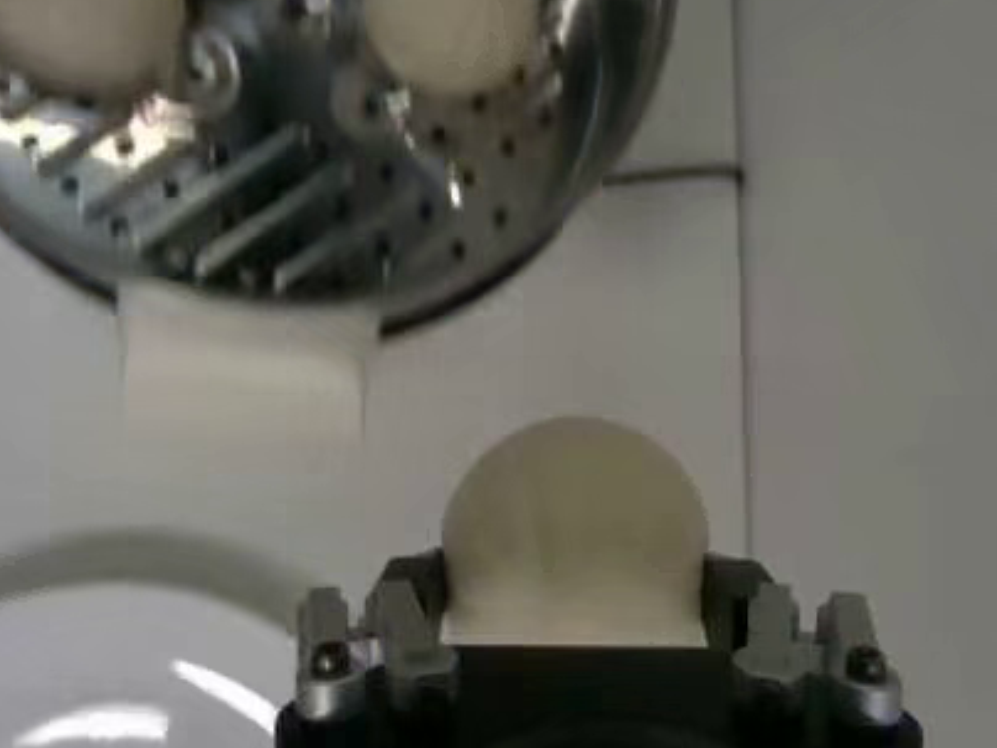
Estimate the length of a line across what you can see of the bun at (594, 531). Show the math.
Physical span ≈ 7.6 cm
Edge pixels: (442, 531), (707, 531)
Apparent span = 707 - 442 = 265 px
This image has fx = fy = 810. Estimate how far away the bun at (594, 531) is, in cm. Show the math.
Distance = focal length * physical span / apparent span = 810 * 7.6 / 265 = 23.2 cm
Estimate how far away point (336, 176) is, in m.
0.344
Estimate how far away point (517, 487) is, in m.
0.231
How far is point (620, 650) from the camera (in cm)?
16.1
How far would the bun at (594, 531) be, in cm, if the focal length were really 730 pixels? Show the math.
Distance = focal length * physical span / apparent span = 730 * 7.6 / 265 = 20.9 cm
